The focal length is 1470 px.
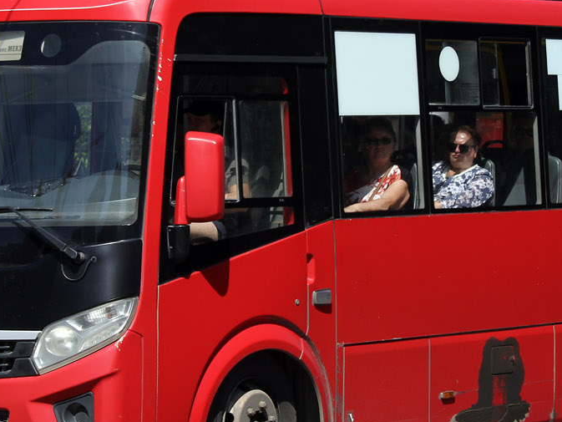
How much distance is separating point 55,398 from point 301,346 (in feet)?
5.16

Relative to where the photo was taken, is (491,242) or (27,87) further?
(491,242)

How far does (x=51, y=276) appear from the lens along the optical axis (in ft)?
24.5

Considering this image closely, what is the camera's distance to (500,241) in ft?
31.4

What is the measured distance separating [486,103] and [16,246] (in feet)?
11.5

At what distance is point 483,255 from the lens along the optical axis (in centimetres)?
945

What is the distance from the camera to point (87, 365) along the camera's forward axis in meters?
7.42

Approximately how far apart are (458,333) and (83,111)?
2.97 metres

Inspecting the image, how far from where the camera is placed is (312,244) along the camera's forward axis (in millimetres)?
8473

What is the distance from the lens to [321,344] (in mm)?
8485

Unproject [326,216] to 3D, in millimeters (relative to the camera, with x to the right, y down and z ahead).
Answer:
(267, 34, 8562)

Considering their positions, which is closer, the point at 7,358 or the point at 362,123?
the point at 7,358

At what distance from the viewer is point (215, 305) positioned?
26.0 ft

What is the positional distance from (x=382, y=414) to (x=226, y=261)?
1526 mm

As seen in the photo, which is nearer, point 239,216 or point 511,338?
point 239,216

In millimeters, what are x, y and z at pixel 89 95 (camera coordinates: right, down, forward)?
(-1003, -605, 7731)

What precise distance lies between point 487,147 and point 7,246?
3.43m

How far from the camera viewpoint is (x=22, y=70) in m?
7.86

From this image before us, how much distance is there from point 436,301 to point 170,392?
7.15ft

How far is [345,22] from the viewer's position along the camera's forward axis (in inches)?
349

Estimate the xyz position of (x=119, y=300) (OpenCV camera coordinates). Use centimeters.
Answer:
(-81, 45, 747)
